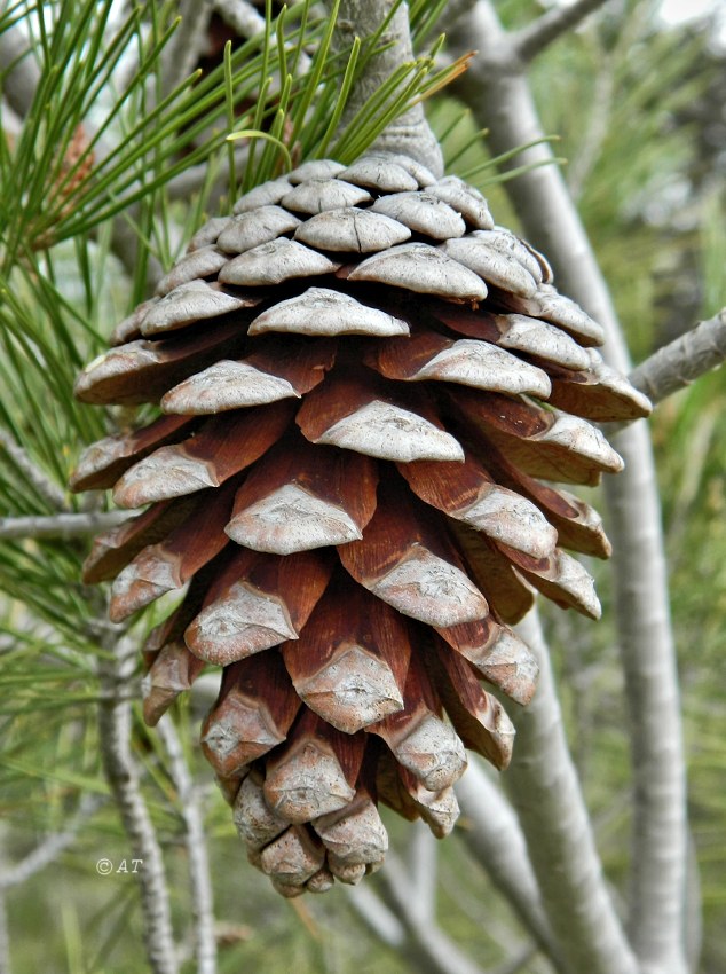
[INFO] the large pine cone near (353, 494) longest dimension: 10 cm
[INFO] true width of the large pine cone near (353, 494): 7 cm
[INFO] the pine branch near (133, 801) camera range: 27 cm
